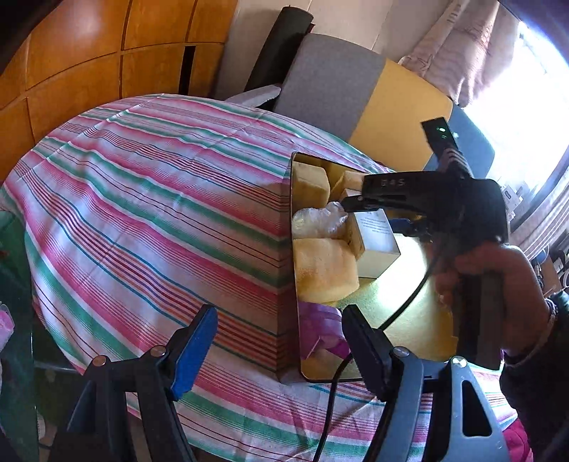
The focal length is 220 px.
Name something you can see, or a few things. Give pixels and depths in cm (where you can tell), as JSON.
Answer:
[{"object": "white carton", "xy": [375, 236], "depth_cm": 21.7}, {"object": "black cable", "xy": [409, 302]}, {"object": "crumpled clear bag", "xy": [317, 220]}, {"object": "purple wrapper", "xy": [325, 322], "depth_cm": 15.7}, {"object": "open gold tin", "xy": [291, 199], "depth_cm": 22.7}]

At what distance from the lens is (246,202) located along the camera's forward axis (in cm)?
27.4

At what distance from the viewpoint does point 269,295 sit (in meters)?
0.206

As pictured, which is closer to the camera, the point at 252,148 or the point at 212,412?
the point at 212,412

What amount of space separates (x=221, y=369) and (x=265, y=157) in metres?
0.321

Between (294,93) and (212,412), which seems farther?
(294,93)

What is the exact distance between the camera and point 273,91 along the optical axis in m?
0.745

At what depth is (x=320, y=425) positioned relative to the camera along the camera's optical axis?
0.139 meters

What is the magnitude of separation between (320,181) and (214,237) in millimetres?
136

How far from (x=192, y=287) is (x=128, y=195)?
0.528 ft

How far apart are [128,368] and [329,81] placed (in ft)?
3.466

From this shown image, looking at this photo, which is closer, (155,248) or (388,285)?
(155,248)

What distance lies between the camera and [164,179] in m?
0.264

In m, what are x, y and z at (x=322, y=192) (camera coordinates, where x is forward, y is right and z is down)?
(0.235, 0.047, -0.062)

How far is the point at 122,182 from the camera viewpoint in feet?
0.787

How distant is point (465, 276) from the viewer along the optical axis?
0.120 metres

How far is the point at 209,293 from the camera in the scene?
0.190 m

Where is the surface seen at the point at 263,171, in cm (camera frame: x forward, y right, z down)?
(32.4, -2.5, -11.9)
